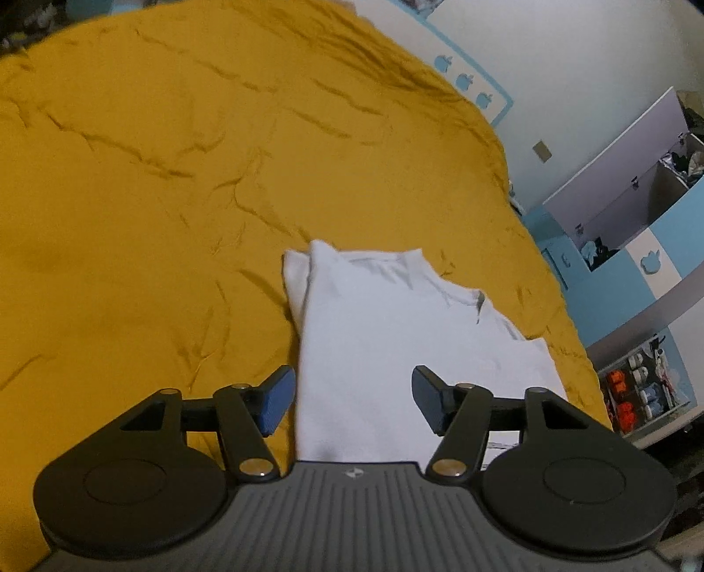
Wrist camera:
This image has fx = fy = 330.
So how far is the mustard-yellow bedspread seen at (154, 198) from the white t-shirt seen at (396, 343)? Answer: 25.5 centimetres
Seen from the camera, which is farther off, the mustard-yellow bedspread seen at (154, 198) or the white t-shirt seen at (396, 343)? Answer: the white t-shirt
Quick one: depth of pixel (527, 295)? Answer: 66.2 centimetres
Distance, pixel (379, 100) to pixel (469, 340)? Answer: 87.5 centimetres
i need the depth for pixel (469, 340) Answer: 38.7 centimetres
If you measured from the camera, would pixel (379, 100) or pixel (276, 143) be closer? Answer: pixel (276, 143)
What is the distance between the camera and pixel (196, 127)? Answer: 30.8 centimetres
